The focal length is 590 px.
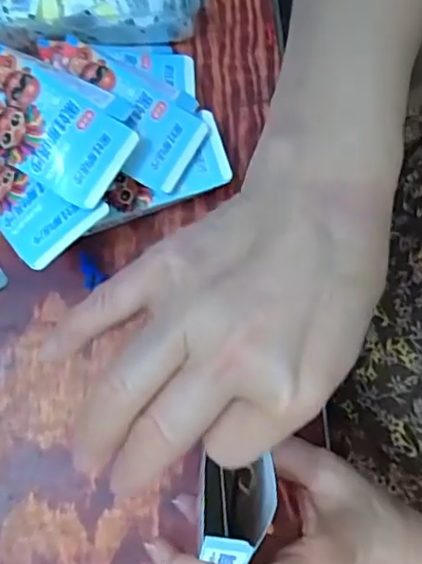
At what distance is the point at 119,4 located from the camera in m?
0.454

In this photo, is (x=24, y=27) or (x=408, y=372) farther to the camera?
(x=24, y=27)

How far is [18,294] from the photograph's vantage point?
451 mm

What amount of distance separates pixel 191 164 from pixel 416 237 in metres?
0.167

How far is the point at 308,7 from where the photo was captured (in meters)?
0.229

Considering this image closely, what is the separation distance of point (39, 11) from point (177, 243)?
1.094ft

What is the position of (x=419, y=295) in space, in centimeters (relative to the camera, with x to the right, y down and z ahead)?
(13.5, 0.8, 38.2)

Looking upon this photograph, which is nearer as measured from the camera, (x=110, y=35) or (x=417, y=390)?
(x=417, y=390)

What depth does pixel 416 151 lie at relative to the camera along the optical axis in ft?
1.515

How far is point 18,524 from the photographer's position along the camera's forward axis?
420 mm

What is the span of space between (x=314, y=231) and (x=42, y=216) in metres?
0.251

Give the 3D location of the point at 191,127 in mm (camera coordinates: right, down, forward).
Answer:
(-15, -115, 432)

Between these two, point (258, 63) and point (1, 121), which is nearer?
point (1, 121)

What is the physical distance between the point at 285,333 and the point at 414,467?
28.9cm

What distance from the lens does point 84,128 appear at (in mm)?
398

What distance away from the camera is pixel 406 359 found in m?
0.405

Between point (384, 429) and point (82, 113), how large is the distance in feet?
1.032

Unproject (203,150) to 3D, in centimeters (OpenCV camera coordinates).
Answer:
(-0.6, -9.9, 43.6)

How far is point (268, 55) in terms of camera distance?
478 mm

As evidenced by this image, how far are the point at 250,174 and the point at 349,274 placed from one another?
0.054 metres

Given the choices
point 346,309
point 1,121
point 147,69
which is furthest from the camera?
point 147,69

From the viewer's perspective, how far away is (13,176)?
0.419 m

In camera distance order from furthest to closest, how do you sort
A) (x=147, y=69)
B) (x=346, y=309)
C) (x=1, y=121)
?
(x=147, y=69)
(x=1, y=121)
(x=346, y=309)
